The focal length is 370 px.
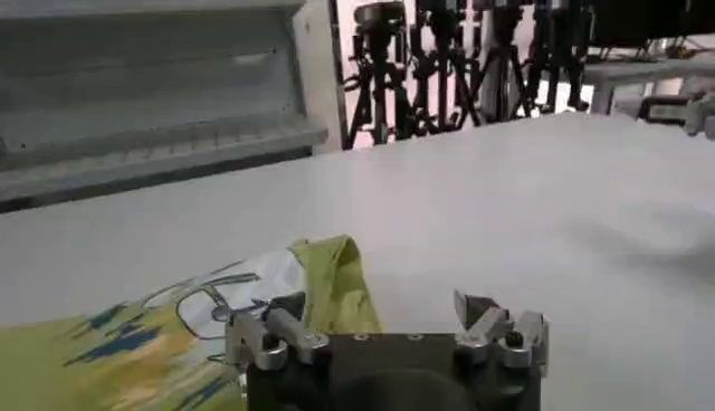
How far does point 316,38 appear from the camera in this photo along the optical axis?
39.36 inches

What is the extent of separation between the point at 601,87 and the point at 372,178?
4.809 ft

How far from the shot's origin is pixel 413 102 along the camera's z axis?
128.2 centimetres

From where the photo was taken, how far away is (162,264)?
1.103 ft

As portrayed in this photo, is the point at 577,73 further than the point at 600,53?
No

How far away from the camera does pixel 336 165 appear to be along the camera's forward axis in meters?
0.560

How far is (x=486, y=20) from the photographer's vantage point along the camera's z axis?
1.456 meters

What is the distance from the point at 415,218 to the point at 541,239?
11.9 cm

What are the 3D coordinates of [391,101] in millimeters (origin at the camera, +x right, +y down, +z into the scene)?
(113, -373, 1261)

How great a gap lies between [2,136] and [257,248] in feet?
3.973

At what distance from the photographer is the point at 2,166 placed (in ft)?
3.140

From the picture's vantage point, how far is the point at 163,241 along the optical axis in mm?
378

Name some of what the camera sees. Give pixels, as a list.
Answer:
- T-shirt [334, 285]

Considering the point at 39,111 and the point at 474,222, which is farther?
the point at 39,111

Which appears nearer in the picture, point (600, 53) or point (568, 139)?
point (568, 139)

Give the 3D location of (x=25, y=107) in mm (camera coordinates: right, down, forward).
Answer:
(-971, -298, 1067)

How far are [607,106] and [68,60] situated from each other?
1.955 metres

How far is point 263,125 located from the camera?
115.2cm
